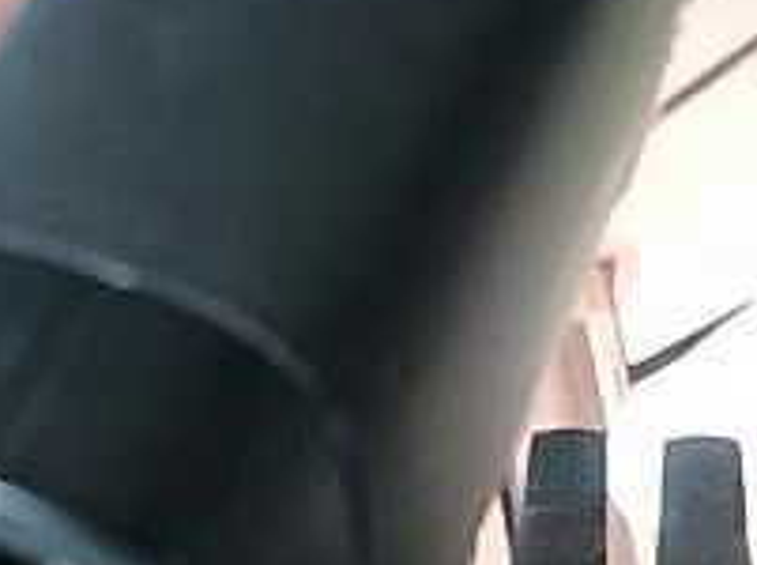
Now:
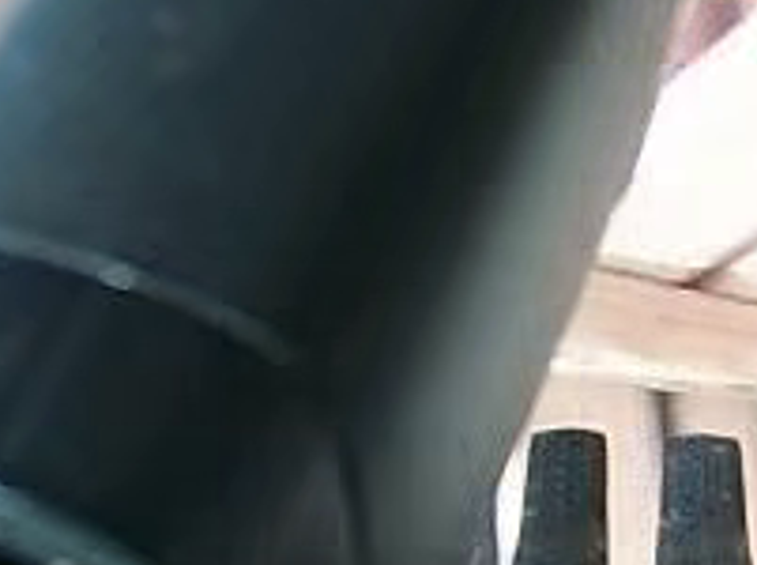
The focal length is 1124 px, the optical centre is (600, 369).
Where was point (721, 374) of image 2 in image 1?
hidden
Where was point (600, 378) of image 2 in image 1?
hidden
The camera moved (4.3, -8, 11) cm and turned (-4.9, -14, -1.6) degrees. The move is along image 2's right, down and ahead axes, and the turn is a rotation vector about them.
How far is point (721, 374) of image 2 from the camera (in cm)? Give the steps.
In image 1: hidden, so can't triangulate
Depth ~ 38.7 cm
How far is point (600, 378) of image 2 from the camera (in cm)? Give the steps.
In image 1: hidden, so can't triangulate
Depth ~ 37.1 cm
